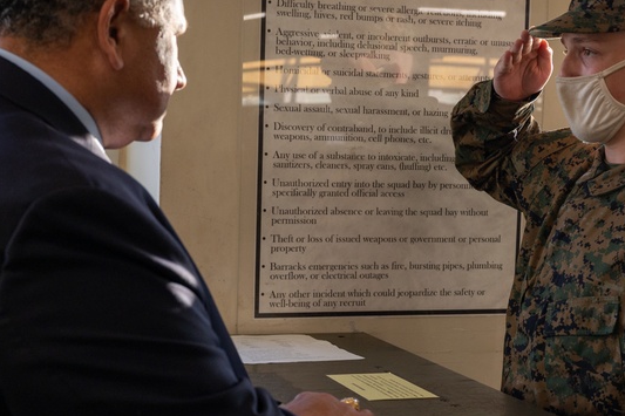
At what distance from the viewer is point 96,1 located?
1.23 meters

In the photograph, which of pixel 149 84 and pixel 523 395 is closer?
pixel 149 84

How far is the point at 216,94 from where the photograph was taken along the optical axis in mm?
2354

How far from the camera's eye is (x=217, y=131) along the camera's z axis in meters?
2.35

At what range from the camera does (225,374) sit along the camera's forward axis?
3.65 feet

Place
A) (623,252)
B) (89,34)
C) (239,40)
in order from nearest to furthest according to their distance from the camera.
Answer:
(89,34) → (623,252) → (239,40)

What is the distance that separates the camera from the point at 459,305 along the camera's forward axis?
2524 mm

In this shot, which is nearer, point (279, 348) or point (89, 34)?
point (89, 34)

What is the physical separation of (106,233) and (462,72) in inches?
62.4

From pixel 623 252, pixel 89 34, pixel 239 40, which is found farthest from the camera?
pixel 239 40

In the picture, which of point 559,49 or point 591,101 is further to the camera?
point 559,49

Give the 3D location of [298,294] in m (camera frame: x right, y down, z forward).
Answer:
(-0.03, 0.20, 2.41)

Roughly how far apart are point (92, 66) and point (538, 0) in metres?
1.57

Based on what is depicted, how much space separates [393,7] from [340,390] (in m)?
1.07

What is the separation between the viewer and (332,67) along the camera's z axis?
2423mm

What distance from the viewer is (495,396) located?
175cm

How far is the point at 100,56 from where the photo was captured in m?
1.24

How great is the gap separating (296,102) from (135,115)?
1112 mm

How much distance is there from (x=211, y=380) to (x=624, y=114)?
1.16m

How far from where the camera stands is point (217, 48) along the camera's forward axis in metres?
2.35

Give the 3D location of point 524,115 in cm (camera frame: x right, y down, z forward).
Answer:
(47, -20, 230)

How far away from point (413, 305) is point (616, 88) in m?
0.77

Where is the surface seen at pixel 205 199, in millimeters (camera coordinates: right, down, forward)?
(-238, -18, 2355)
